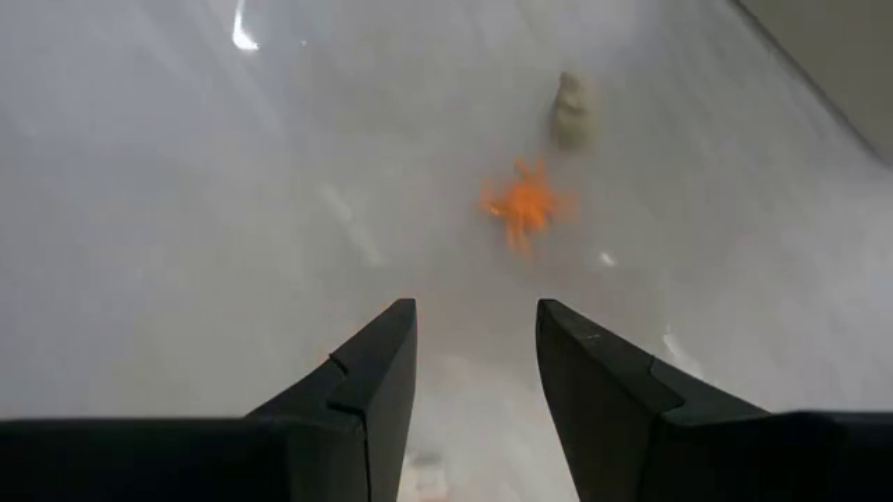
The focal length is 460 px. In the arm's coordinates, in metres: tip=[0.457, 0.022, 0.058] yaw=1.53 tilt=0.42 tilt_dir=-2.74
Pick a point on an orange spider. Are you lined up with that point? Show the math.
Orange spider: at (523, 208)
Where the gripper would land: (501, 302)
Error right in the image ~ 0.008 m
Error up in the image ~ 0.033 m
Image right, in the arm's axes = (cos(yaw), sin(yaw)) = (cos(1.53), sin(1.53)) = (0.041, 0.999)
Image up, in the arm's axes = (-sin(yaw), cos(yaw)) = (-0.999, 0.041)
Move = error right * image right + error up * image up = 0.008 * (0.041, 0.999) + 0.033 * (-0.999, 0.041) = (-0.033, 0.009) m
Goal = tip + move = (0.457, 0.022) + (-0.033, 0.009) = (0.424, 0.031) m
Distance to move = sqrt((-0.033)**2 + 0.009**2) = 0.034 m
Lined up (within 0.02 m)? 0.034 >= 0.02, so no
